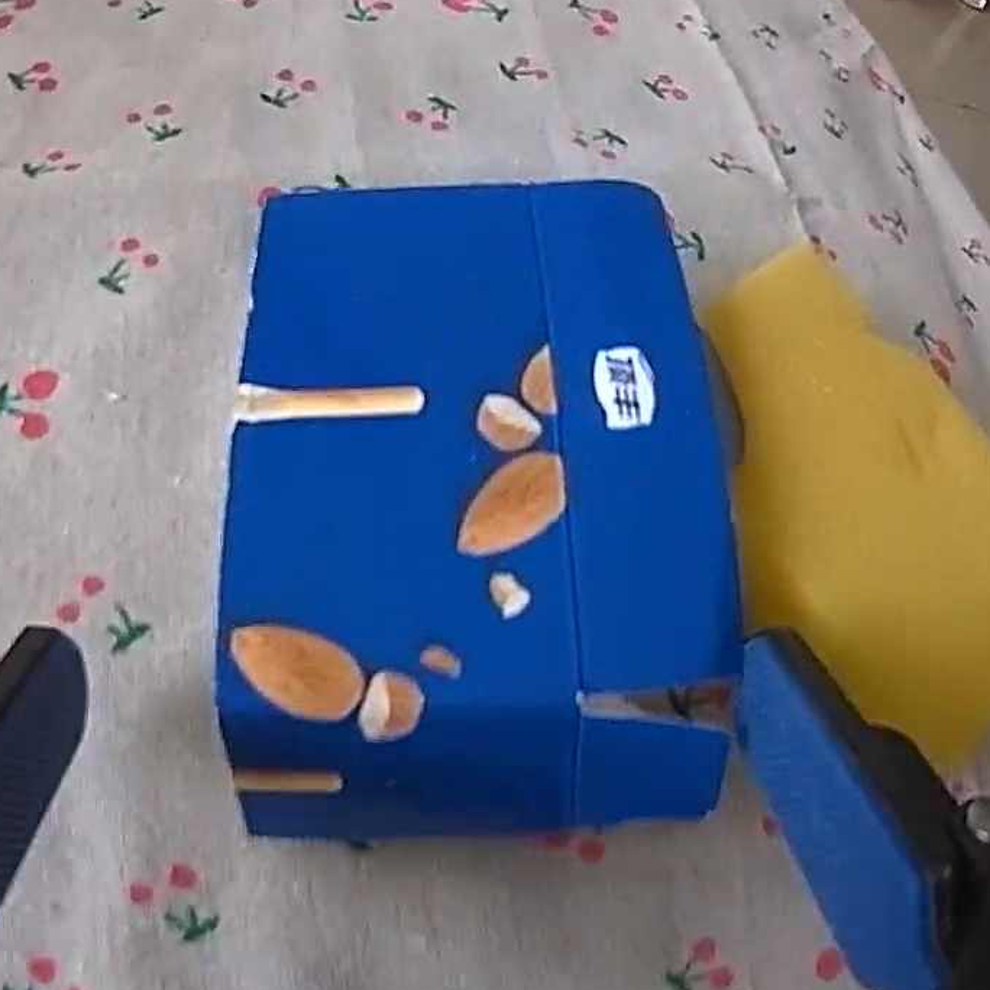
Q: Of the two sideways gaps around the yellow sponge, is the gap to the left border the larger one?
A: yes
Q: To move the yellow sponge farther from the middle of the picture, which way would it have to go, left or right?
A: right
